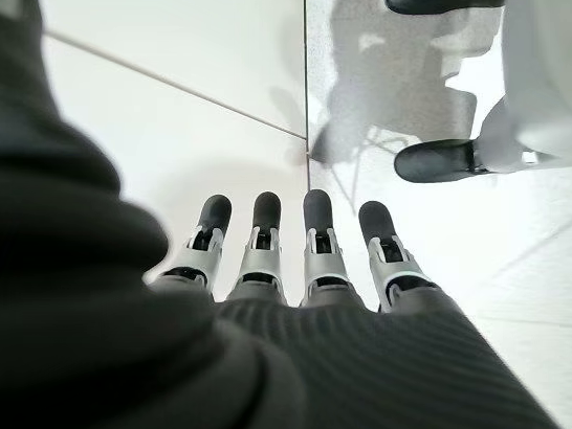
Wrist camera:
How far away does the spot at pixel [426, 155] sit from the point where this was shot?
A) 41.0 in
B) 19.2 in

B

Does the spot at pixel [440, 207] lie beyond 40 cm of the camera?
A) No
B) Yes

B

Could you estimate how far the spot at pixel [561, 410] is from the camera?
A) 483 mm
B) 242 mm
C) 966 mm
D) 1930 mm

A

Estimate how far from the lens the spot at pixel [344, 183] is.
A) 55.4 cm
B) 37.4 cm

A

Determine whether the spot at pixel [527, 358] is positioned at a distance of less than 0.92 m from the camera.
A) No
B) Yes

B

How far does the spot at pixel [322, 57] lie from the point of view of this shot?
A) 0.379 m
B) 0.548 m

B

